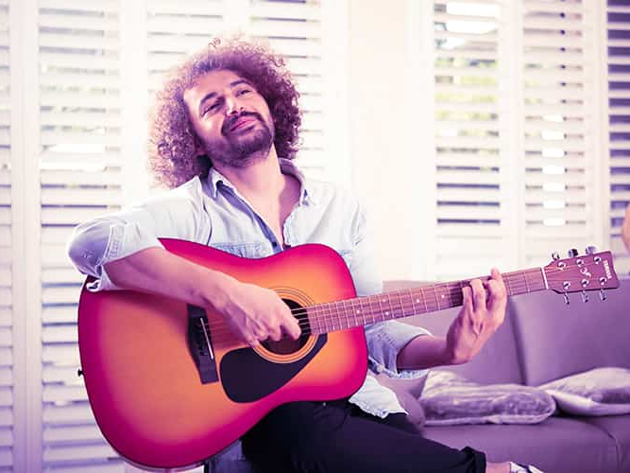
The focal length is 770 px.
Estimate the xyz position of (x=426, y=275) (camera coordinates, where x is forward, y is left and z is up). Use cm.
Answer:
(312, -45, -16)

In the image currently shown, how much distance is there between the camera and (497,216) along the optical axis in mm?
3175

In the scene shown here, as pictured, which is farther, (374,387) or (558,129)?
(558,129)

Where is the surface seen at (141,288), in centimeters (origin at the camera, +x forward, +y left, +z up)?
(148, 33, -10)

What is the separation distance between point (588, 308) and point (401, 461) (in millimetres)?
1650

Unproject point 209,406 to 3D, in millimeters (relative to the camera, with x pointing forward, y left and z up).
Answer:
(1464, 201, -323)

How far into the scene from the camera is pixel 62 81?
9.49 ft

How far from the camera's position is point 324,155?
3.07 m

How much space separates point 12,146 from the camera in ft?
9.43

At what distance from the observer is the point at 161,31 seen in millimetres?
2949

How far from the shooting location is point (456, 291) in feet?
5.32

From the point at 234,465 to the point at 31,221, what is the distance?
1.69 meters

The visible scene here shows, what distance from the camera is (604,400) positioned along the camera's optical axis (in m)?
2.36

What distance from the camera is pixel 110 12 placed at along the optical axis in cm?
295

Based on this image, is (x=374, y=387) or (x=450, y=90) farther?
(x=450, y=90)

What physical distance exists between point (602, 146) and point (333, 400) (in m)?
2.20

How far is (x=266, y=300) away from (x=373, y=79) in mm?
1874

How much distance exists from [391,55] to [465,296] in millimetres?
1804

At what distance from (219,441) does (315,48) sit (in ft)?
6.47

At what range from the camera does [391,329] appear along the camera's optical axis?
1796mm
